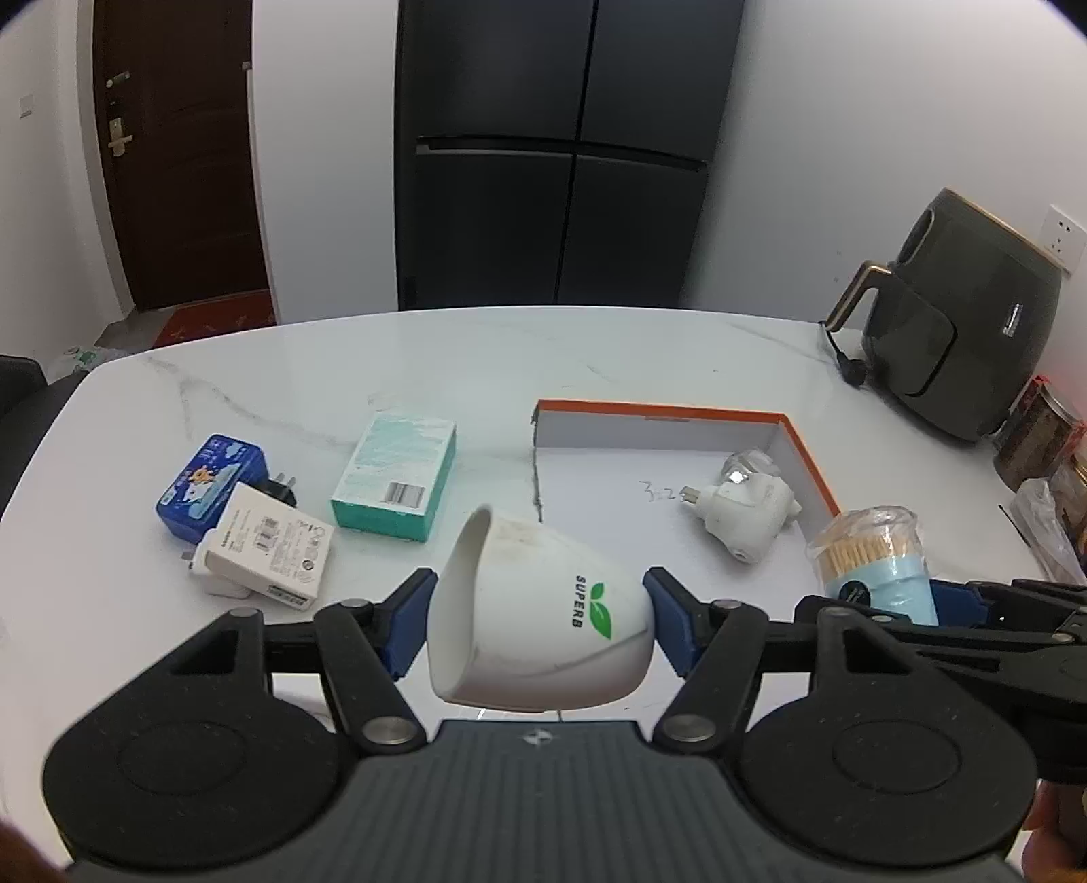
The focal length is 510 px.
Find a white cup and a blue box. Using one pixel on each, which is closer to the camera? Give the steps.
White cup: pixel (534, 623), depth ≈ 11.1 cm
Blue box: pixel (190, 507), depth ≈ 30.5 cm
Depths: 11.1 < 30.5
Closer: white cup
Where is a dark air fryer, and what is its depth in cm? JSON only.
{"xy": [964, 308], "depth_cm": 42.9}
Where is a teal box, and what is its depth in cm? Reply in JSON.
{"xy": [390, 485], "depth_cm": 34.6}
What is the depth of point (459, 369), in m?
0.502
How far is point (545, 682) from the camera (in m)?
0.113
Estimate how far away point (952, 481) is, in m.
0.473
